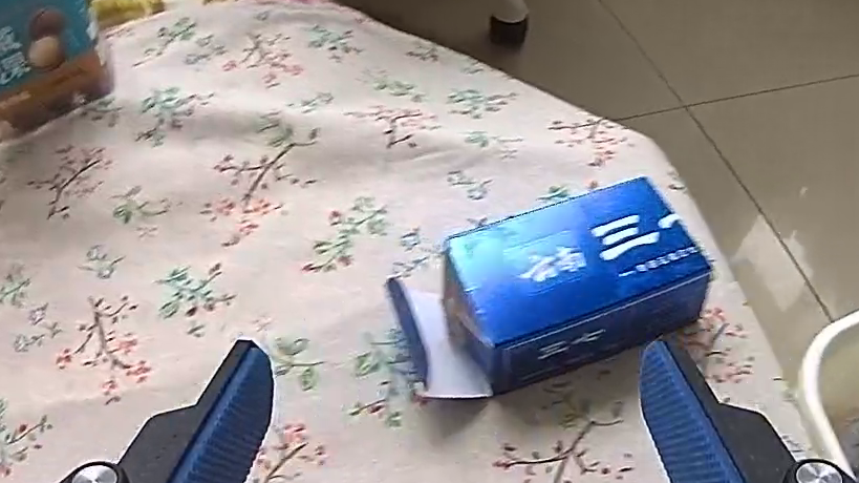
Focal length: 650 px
Q1. What's the actual width across the blue carton?
A1. Around 71 millimetres.

Q2. Quick question, how long is the blue carton?
A2. Around 115 millimetres.

Q3. Let me know the depth of the blue carton.
A3. Around 259 millimetres.

